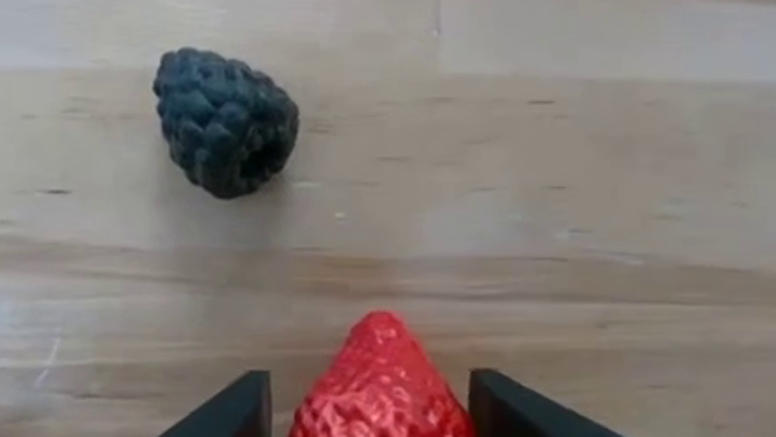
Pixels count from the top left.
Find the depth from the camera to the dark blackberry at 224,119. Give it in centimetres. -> Approximately 9.2 cm.
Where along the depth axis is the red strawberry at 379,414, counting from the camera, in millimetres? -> That's 94 mm.
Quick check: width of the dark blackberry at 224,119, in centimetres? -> Just about 2.7 cm.
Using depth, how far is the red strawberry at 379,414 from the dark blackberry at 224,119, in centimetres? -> I'd say 5.4 cm.
